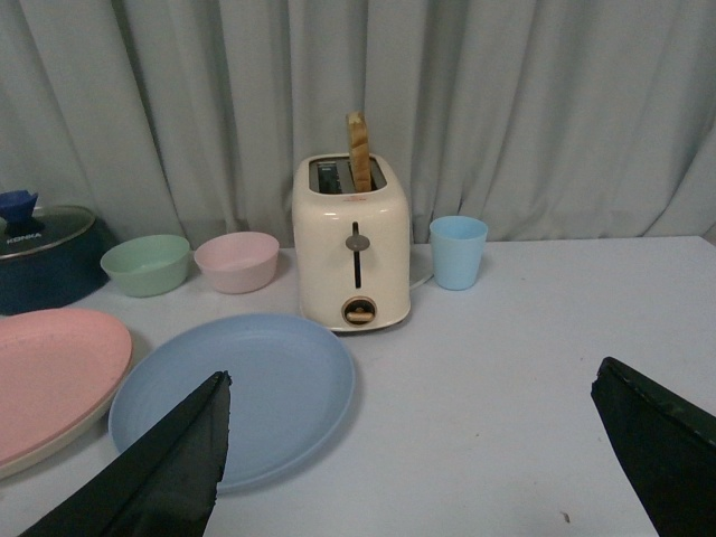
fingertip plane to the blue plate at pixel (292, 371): 286 mm
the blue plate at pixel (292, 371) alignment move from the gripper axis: left: 80 mm, down: 261 mm
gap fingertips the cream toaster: 368 mm
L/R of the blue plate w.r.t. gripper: left
